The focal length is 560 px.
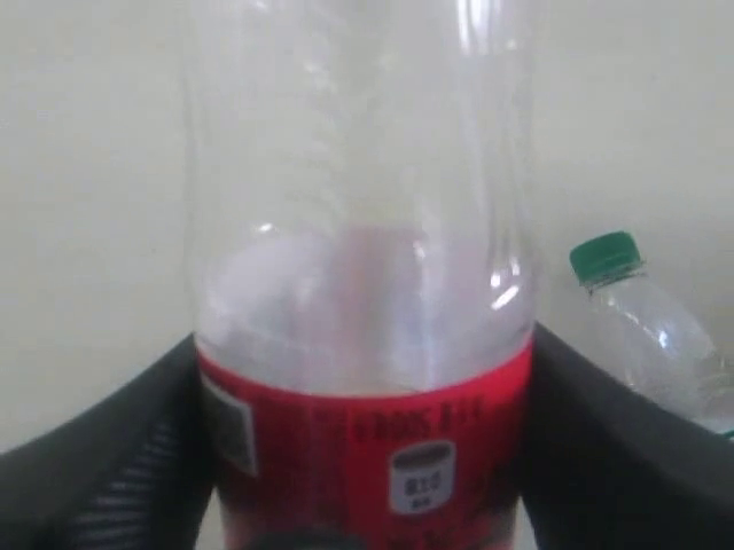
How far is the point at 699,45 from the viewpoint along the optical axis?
14.83 inches

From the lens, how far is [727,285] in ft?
1.049

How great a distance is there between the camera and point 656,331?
297mm

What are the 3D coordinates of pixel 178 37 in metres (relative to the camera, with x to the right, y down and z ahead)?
(-0.129, -0.147, 0.394)

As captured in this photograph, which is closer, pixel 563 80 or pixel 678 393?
pixel 678 393

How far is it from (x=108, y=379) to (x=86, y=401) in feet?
0.052

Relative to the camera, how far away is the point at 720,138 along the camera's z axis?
353 millimetres

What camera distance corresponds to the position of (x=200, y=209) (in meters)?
0.350

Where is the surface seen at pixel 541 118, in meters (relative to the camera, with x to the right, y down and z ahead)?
(0.113, -0.084, 0.362)

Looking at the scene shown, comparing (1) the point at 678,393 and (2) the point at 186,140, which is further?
(2) the point at 186,140

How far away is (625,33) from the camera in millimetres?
382

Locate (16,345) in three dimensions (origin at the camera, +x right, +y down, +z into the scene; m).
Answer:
(-0.200, 0.055, 0.327)

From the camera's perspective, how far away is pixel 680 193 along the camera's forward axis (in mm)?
341

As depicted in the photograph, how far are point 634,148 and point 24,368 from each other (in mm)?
383

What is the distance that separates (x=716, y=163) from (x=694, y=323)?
108mm

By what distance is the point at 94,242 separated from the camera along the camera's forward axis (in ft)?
1.135

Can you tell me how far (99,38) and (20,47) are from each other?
0.055m

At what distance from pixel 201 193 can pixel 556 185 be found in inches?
8.62

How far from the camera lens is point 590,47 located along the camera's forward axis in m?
0.379

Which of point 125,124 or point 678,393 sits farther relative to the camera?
point 125,124

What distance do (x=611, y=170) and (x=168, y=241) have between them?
0.900 ft
